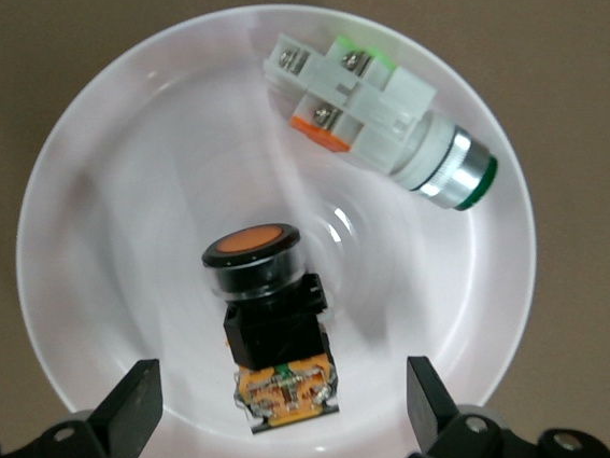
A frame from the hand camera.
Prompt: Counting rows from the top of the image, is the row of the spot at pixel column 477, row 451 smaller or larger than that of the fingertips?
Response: larger

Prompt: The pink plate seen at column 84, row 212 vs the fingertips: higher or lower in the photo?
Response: higher

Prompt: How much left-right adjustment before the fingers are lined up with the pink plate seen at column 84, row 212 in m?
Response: left 0.072

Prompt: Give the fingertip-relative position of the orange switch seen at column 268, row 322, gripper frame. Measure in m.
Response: left 0.004; up 0.026; back 0.023

